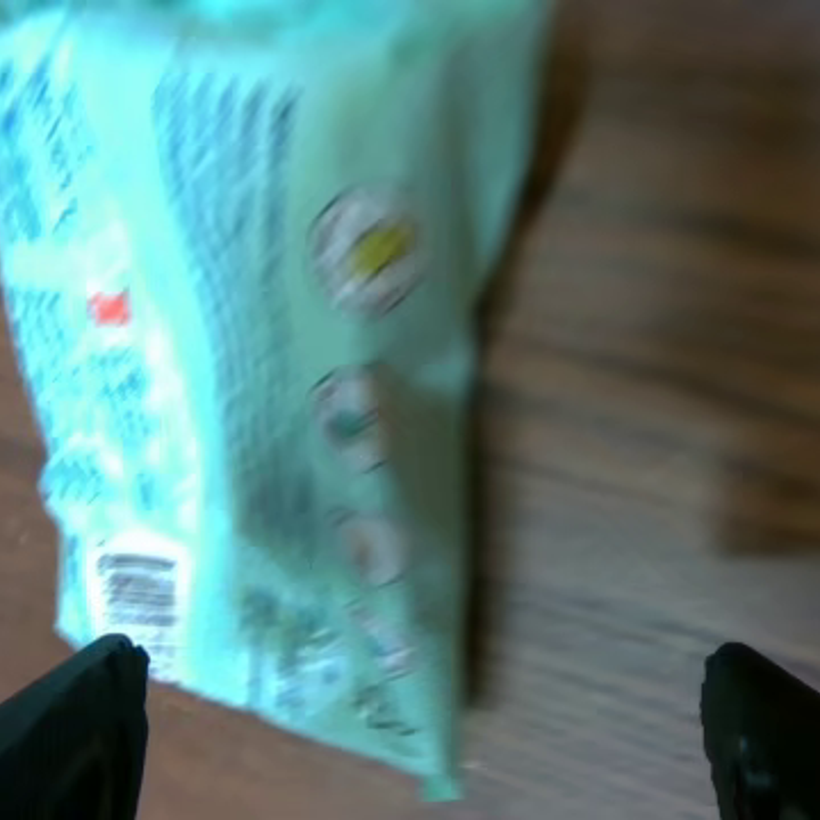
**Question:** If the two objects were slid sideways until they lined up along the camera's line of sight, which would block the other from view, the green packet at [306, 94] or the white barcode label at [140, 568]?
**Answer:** the green packet

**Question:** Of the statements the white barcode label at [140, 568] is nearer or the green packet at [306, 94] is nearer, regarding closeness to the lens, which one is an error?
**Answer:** the white barcode label is nearer

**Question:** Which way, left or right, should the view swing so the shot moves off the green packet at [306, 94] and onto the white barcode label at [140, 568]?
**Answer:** left

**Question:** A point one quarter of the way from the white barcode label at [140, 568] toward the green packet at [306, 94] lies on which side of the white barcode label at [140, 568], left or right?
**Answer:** right

